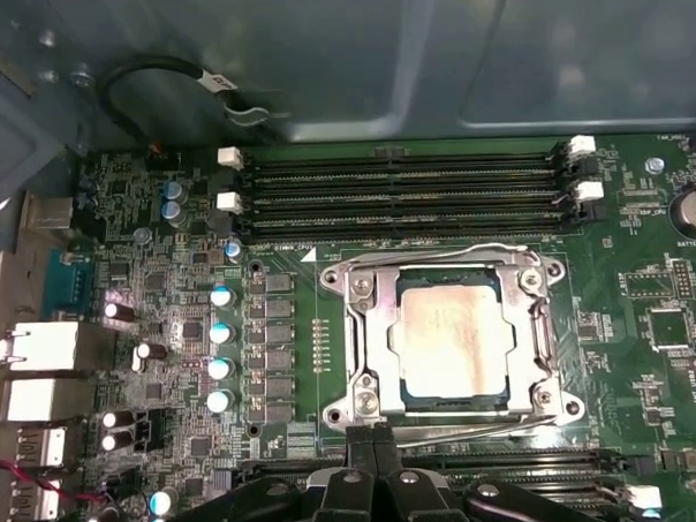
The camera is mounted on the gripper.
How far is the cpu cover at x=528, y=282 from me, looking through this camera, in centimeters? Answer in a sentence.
The z-distance from the camera to the cpu cover at x=528, y=282 is 18.6 centimeters.
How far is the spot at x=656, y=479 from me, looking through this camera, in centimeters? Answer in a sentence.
The z-distance from the camera to the spot at x=656, y=479 is 17.4 centimeters.
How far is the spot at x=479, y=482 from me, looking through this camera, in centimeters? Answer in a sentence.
The z-distance from the camera to the spot at x=479, y=482 is 11.0 centimeters.
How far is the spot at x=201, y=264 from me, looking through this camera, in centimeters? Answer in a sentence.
The z-distance from the camera to the spot at x=201, y=264 is 19.4 centimeters.
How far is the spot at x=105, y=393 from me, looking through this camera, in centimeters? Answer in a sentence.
The z-distance from the camera to the spot at x=105, y=393 is 18.1 centimeters.
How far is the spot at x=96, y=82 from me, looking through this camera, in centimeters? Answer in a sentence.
The z-distance from the camera to the spot at x=96, y=82 is 15.6 centimeters.
